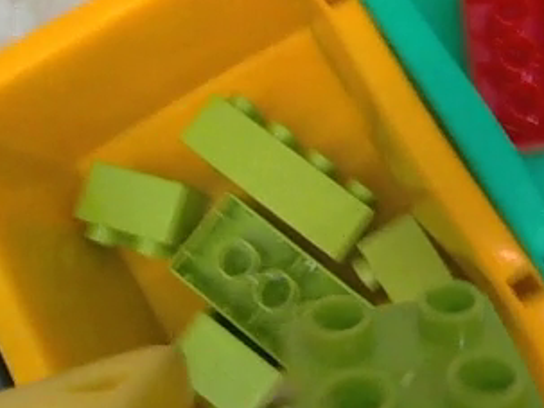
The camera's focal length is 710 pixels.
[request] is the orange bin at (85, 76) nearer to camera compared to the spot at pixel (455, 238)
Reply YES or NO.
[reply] NO
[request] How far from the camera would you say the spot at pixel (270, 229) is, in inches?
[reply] The spot at pixel (270, 229) sits about 9.0 inches away.
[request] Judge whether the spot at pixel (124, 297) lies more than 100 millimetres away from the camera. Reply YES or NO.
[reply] YES
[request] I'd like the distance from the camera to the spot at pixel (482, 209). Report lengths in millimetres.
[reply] Looks like 167 millimetres.
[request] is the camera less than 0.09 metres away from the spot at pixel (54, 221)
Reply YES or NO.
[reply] NO
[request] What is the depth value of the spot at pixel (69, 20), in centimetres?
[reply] It's 19.2 centimetres away.
